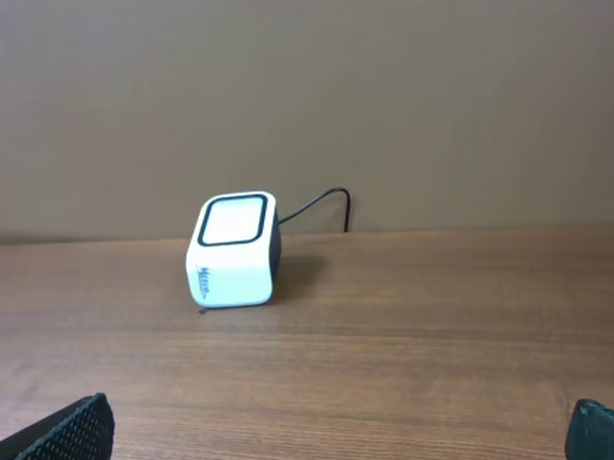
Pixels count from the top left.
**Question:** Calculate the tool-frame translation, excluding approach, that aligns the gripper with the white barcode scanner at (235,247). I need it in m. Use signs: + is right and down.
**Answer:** [-0.110, 0.133]

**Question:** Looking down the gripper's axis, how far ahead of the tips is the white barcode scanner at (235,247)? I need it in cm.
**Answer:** 37.2

